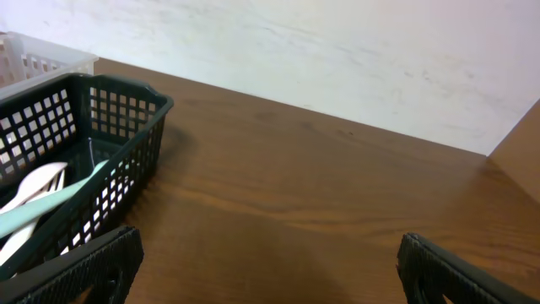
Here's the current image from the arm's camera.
how far left right up down to get on the white basket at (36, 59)
(in millimetres)
307 mm to the left / 32 mm up
Determine the left-right offset of the black container at (85, 119) from the fingertips. (in millimetres)
227 mm to the left
Along the approach direction, how far is the black container at (85, 119) past the fingertips in millimetres?
249 mm
